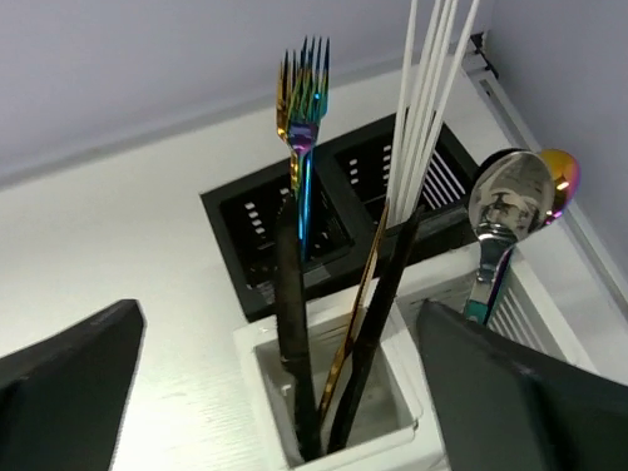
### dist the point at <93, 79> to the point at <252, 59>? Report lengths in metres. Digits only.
0.176

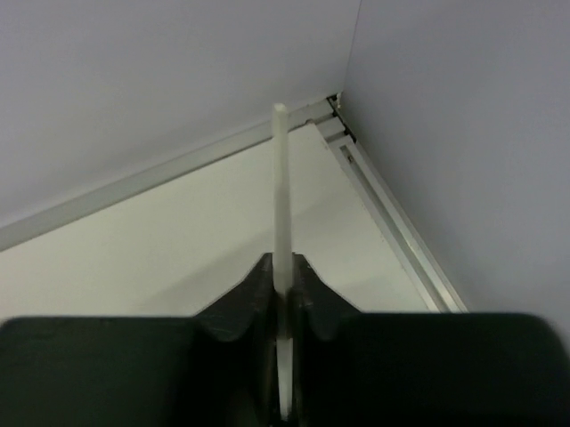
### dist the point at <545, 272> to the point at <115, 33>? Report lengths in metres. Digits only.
0.363

